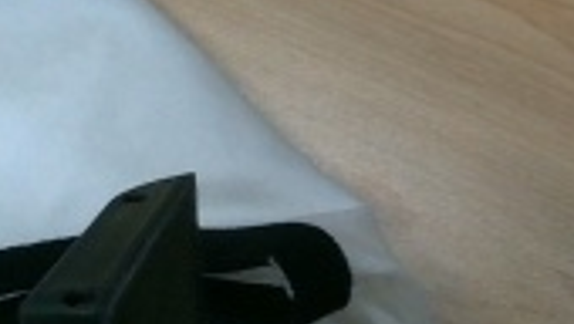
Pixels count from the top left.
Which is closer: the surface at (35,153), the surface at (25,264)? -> surface at (25,264)
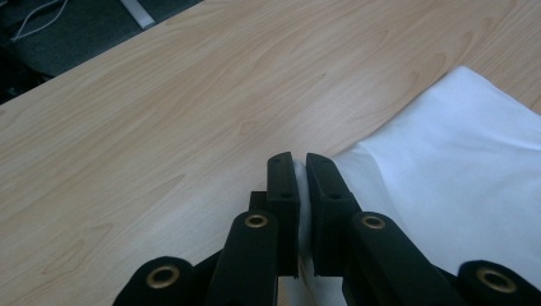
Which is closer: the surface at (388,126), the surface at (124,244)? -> surface at (124,244)
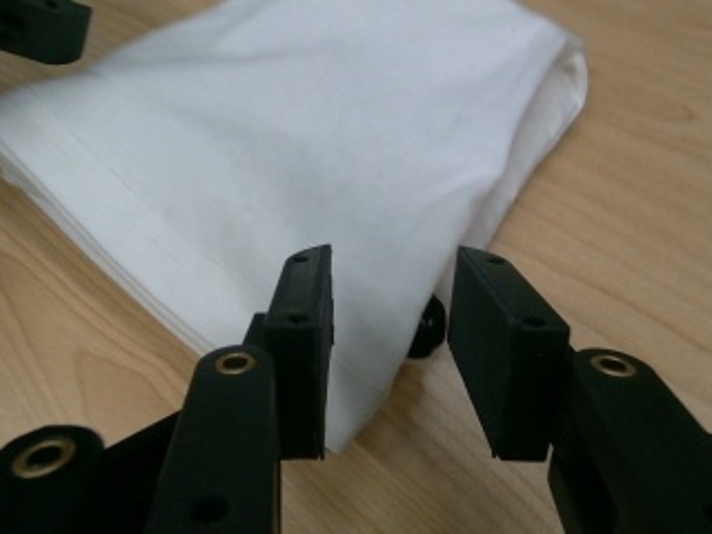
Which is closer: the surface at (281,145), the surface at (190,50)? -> surface at (281,145)
